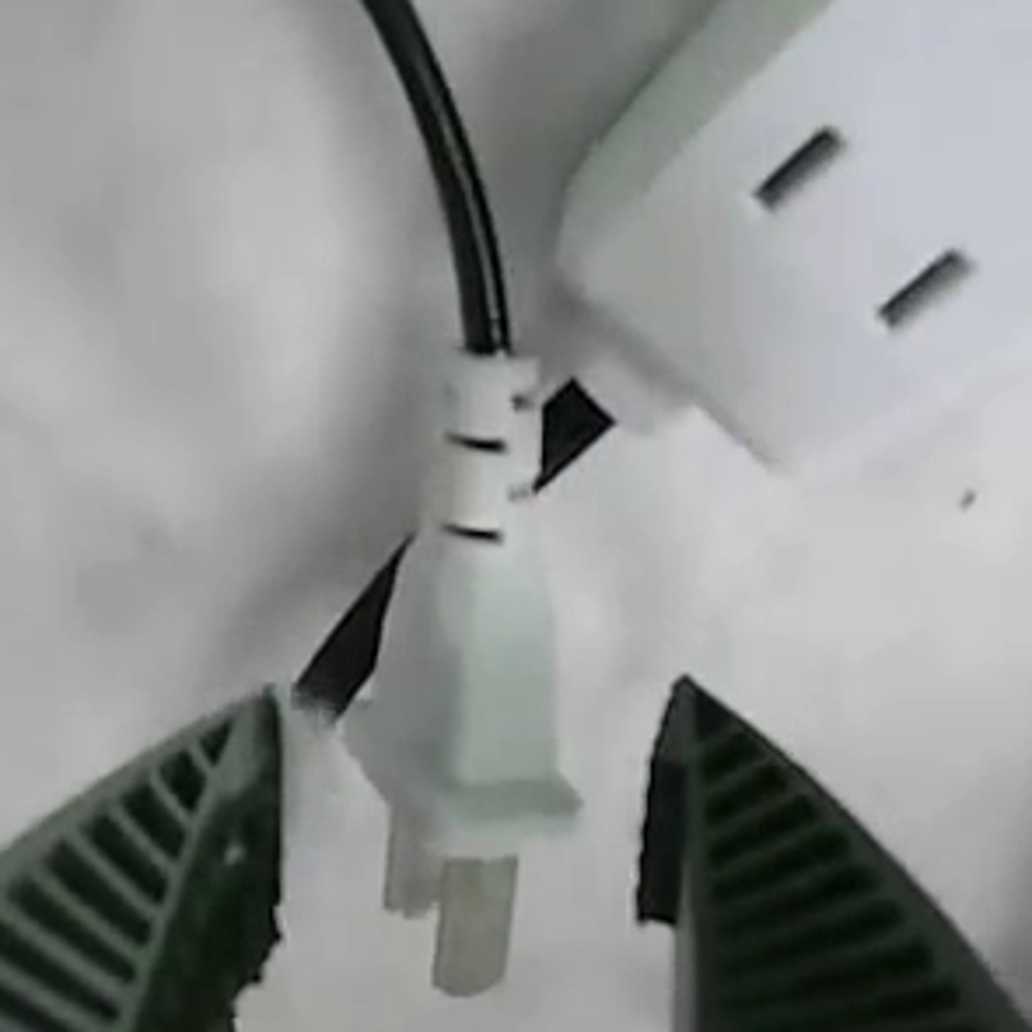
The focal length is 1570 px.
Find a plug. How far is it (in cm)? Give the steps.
Location: (449, 736)
Edges: (374, 685), (552, 668)
Size in pixels = sqrt((552 - 374)**2 + (685 - 668)**2) = 179 px
Actual size ~ 1.6 cm
Depth = focal length * actual size / size in pixels = 1570 * 1.6 / 179 = 14.0 cm
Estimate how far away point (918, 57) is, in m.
0.11
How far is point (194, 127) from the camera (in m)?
0.14
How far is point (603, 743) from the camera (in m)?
0.17
